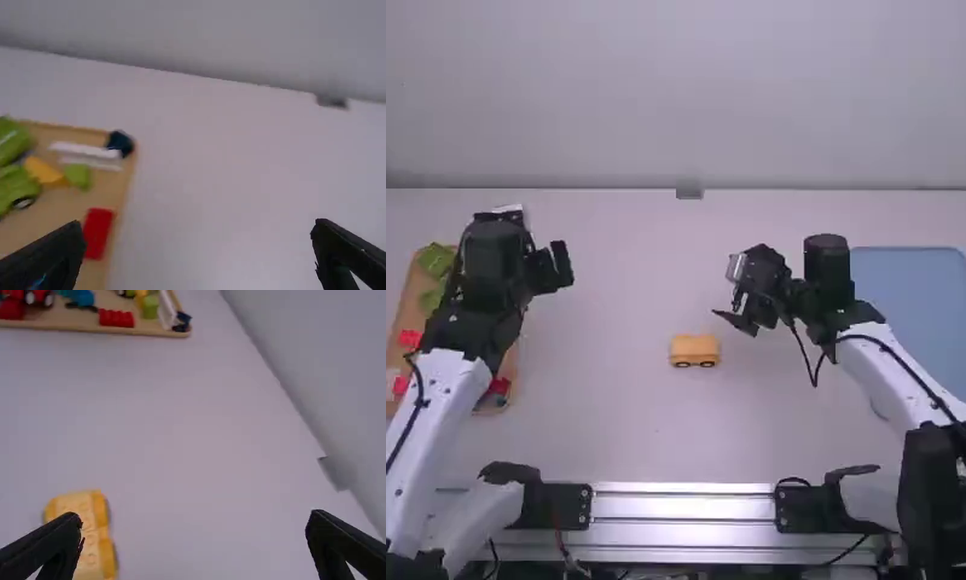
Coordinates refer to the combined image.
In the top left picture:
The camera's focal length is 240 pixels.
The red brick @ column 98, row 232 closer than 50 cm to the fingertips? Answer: yes
